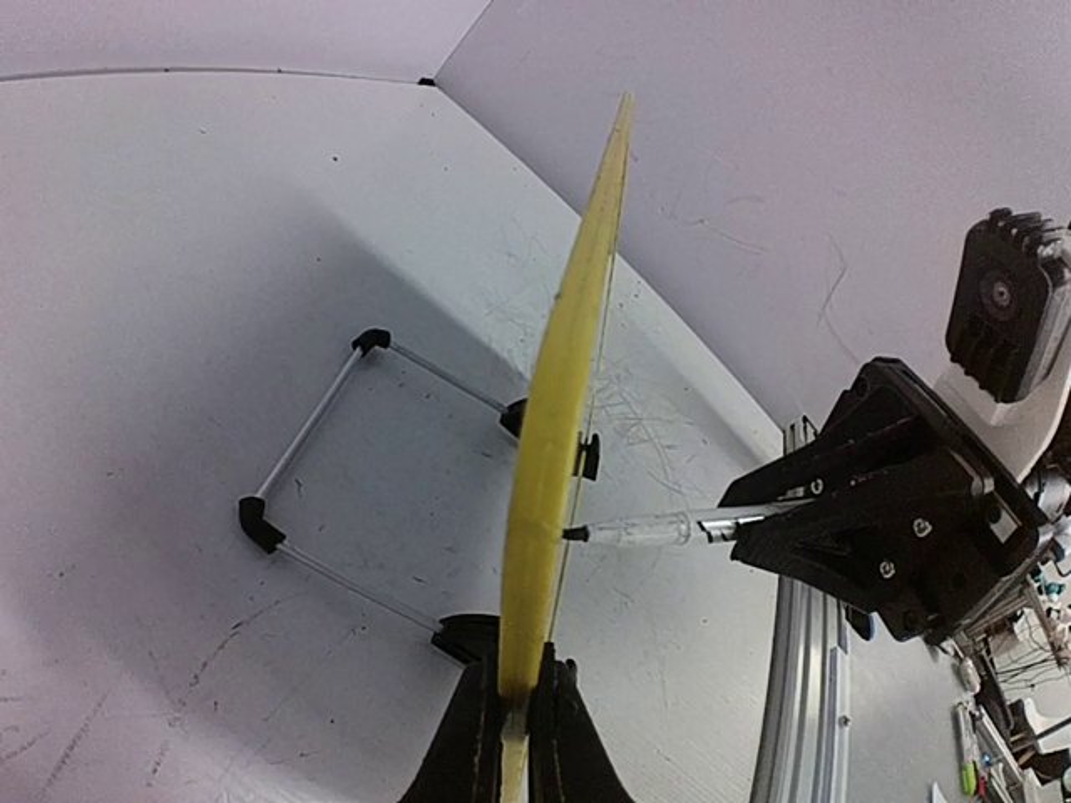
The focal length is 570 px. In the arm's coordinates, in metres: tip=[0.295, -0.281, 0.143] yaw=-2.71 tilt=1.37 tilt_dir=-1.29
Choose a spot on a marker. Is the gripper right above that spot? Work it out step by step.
Marker: at (715, 526)
Spot straight below the gripper: (301, 768)
Gap right in the image ≈ 0.058 m
Gap up in the image ≈ 0.052 m
Image right, in the arm's axes = (cos(yaw), sin(yaw)) = (cos(-2.71), sin(-2.71)) = (-0.908, -0.418)
Image up, in the arm's axes = (-sin(yaw), cos(yaw)) = (0.418, -0.908)
Move = gap right × image right + gap up × image up = 0.058 × (-0.908, -0.418) + 0.052 × (0.418, -0.908) = (-0.031, -0.071) m
Target = tip + move = (0.295, -0.281) + (-0.031, -0.071) = (0.264, -0.352) m
Length of the move = √((-0.031)² + (-0.071)²) = 0.077 m
Lined up (within 0.02 m)? 0.077 ≥ 0.02, so no
